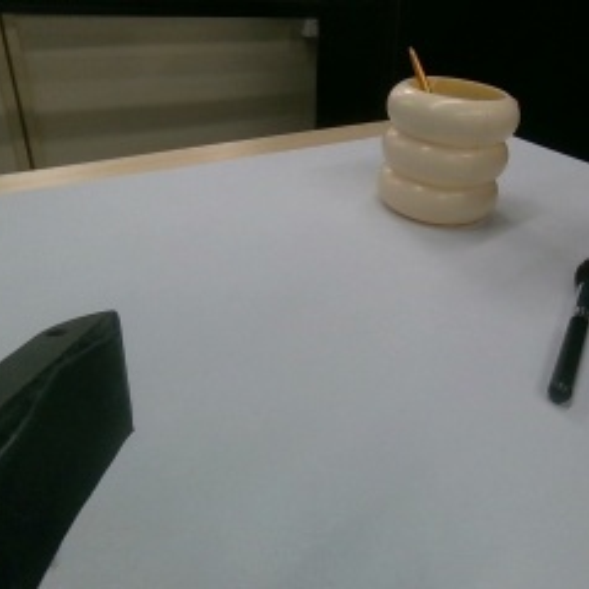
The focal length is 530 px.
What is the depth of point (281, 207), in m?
0.434
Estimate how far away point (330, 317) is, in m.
0.312
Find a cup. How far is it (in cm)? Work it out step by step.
Position in the image: (455, 121)
Endpoints: (383, 143), (507, 158)
Size in the image = sqrt((507 - 383)**2 + (158 - 143)**2) = 125 px
Actual size ~ 9.8 cm
Depth = focal length * actual size / size in the image = 530 * 9.8 / 125 = 41.6 cm
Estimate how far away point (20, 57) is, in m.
1.308
